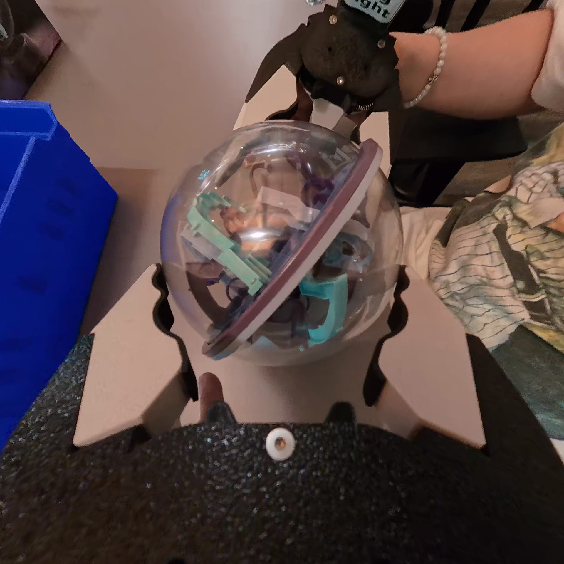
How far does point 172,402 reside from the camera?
0.213 ft

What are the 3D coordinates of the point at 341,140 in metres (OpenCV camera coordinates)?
(0.028, -0.065, 0.109)

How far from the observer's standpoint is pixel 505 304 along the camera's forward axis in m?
0.211

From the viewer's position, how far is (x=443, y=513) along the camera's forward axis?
41mm

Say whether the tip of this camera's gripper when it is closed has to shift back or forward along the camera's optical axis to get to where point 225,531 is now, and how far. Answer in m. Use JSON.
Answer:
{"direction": "back", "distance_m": 0.113}

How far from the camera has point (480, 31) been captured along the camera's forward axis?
0.248m

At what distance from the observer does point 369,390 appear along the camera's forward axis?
0.244 feet

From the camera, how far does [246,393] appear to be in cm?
22.1

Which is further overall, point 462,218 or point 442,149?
point 442,149

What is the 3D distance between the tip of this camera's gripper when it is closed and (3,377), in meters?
0.218

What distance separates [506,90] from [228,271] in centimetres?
38.5

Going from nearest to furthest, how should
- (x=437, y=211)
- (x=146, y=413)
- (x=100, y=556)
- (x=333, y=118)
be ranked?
(x=100, y=556), (x=146, y=413), (x=333, y=118), (x=437, y=211)

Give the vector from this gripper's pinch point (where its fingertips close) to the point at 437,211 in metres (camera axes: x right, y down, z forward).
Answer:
(0.238, -0.093, 0.209)

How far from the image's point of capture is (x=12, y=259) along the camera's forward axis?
17.1 centimetres

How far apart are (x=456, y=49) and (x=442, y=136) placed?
4.26 inches

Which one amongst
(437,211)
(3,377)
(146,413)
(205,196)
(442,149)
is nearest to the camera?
(146,413)

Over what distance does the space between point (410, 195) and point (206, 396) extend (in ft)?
3.590

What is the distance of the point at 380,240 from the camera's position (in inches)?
4.08

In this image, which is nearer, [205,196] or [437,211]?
[205,196]

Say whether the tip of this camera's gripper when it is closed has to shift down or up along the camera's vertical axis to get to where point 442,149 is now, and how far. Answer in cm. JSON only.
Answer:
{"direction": "up", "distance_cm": 17.1}

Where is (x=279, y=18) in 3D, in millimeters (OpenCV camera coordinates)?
(-4, -419, 377)

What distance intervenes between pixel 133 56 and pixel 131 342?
490 mm

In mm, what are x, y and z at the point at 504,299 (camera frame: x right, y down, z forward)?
(200, 16, 213)

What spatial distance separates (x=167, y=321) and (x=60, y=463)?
0.055 meters

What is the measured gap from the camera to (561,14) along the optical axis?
231mm

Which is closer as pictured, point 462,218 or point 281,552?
point 281,552

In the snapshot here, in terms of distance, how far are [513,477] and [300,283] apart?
0.242 feet
